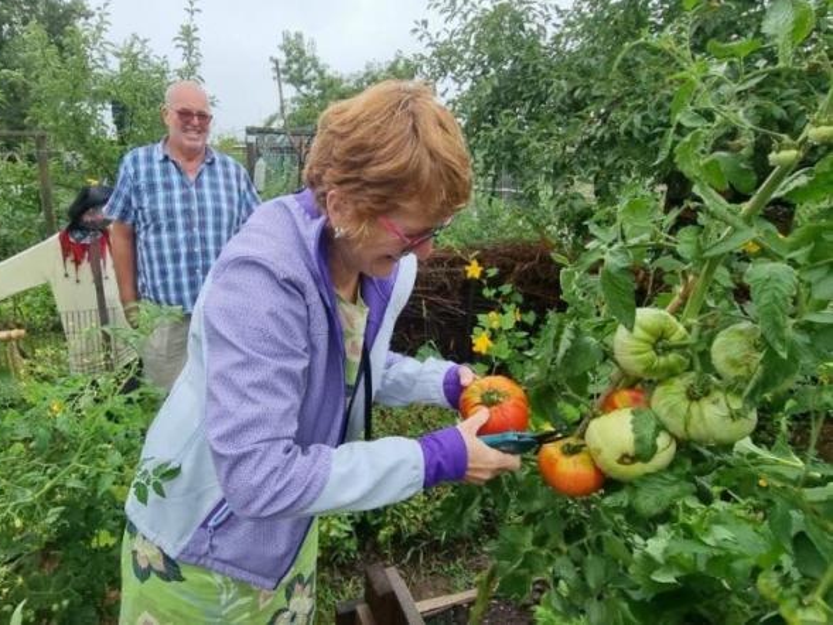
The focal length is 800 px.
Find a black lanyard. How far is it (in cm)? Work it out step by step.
Position in the image: (368, 389)
Endpoints: (364, 334), (365, 439)
Size in the image = sqrt((365 - 364)**2 + (439 - 334)**2) = 105 px
True size ~ 16.0 cm
Depth = focal length * true size / size in the image = 800 * 16.0 / 105 = 121.9 cm
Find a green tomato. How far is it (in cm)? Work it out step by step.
Position in the image: (702, 410)
Endpoints: (652, 395), (753, 429)
Size in the image = sqrt((753 - 652)**2 + (429 - 395)**2) = 107 px
True size ~ 10.6 cm
Depth = focal length * true size / size in the image = 800 * 10.6 / 107 = 79.3 cm
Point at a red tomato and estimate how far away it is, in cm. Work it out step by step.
Position in the image: (497, 403)
Endpoints: (464, 390), (528, 417)
Size in the image = sqrt((528 - 464)**2 + (417 - 390)**2) = 69 px
True size ~ 9.1 cm
Depth = focal length * true size / size in the image = 800 * 9.1 / 69 = 105.5 cm
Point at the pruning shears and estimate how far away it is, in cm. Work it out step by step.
Position in the image: (521, 440)
Endpoints: (480, 439), (563, 436)
Size in the image = sqrt((563 - 480)**2 + (439 - 436)**2) = 83 px
True size ~ 10.4 cm
Depth = focal length * true size / size in the image = 800 * 10.4 / 83 = 100.2 cm
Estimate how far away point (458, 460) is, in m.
0.991
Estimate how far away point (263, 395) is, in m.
0.976
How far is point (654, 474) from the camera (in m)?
0.844
